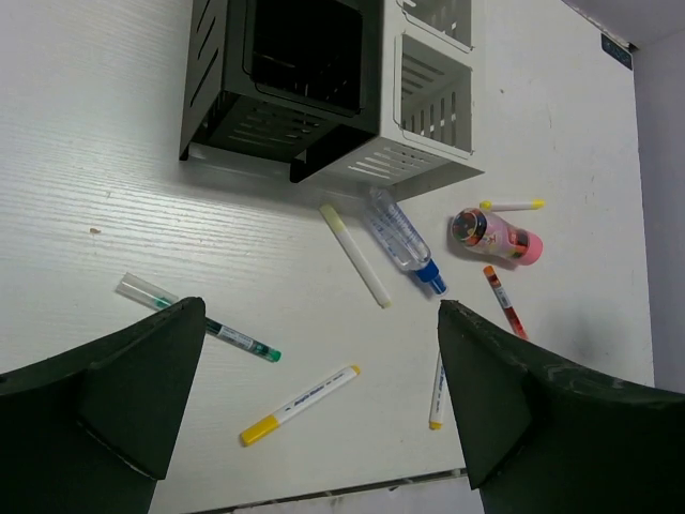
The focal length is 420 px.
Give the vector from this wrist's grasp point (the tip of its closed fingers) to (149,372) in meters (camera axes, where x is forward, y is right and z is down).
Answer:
(-0.043, -0.042, 0.012)

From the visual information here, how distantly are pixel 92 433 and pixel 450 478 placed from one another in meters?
0.46

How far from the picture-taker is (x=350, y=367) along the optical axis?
0.40 metres

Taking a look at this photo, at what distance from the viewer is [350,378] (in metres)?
0.40

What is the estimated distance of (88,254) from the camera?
303 millimetres

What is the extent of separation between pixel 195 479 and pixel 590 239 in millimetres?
636

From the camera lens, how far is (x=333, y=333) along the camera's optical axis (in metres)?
0.40

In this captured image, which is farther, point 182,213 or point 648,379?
point 648,379

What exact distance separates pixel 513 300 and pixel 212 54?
0.45m

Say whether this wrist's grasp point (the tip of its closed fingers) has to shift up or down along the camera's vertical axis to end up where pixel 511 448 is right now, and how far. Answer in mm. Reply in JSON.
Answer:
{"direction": "down", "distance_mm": 22}

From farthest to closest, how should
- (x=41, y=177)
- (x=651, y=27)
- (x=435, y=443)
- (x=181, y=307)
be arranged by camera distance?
1. (x=651, y=27)
2. (x=435, y=443)
3. (x=41, y=177)
4. (x=181, y=307)

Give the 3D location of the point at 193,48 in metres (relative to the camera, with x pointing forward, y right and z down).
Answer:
(0.330, -0.112, -0.168)

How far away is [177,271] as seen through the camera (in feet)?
1.09

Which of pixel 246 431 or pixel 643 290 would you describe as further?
pixel 643 290

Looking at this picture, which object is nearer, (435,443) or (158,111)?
(158,111)

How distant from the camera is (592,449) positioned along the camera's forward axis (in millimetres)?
59

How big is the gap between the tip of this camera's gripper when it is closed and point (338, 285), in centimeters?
25.8

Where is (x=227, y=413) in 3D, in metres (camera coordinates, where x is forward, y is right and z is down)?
(0.342, -0.087, 0.125)

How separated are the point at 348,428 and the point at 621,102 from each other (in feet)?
2.49

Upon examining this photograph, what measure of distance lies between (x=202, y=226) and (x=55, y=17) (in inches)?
7.25

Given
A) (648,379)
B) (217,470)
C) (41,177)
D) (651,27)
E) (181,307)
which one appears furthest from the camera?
(651,27)

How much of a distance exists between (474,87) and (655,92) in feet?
2.30

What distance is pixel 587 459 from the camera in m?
0.06

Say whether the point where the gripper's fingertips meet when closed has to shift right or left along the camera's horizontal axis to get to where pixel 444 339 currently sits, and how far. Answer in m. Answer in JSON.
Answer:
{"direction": "right", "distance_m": 0.042}

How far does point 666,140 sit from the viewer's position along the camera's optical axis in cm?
77.0

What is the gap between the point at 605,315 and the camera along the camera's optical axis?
0.65 meters

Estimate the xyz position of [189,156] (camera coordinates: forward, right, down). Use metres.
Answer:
(0.347, -0.120, -0.086)
